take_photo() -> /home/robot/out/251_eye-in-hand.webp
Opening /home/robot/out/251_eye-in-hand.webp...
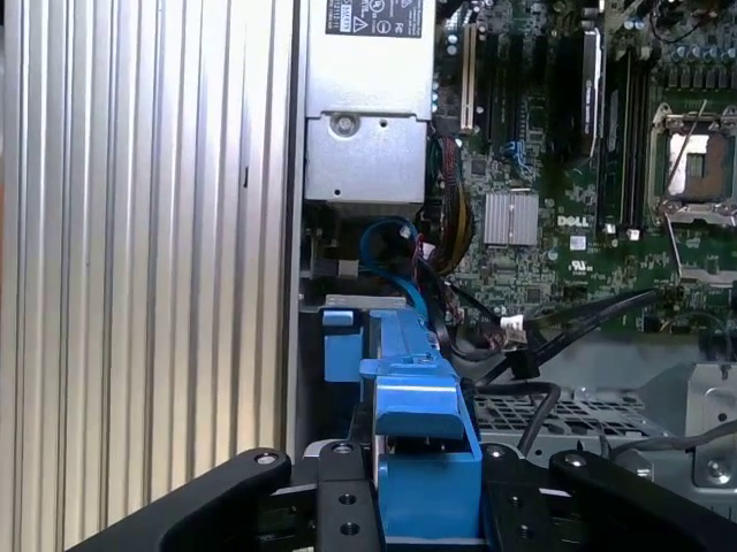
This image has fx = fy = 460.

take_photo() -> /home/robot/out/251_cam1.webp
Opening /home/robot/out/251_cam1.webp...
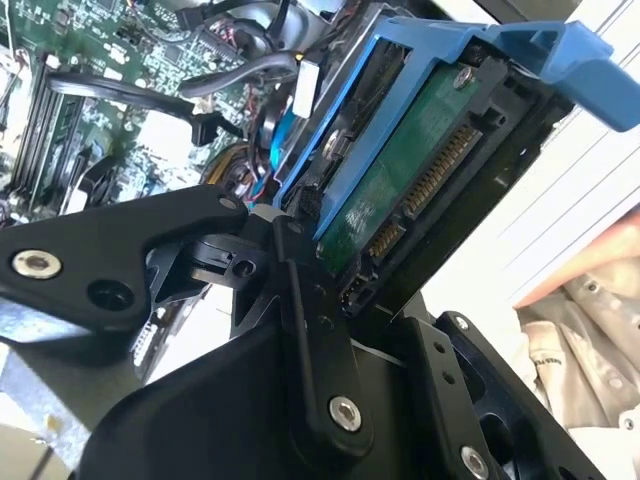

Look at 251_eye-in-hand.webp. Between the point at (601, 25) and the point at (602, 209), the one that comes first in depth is the point at (601, 25).
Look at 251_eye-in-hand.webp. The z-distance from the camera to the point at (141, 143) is 40cm.
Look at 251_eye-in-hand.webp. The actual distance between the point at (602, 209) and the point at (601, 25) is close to 14cm.
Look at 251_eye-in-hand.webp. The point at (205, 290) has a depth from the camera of 41cm.
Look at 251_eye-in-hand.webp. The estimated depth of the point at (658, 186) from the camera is 38cm.
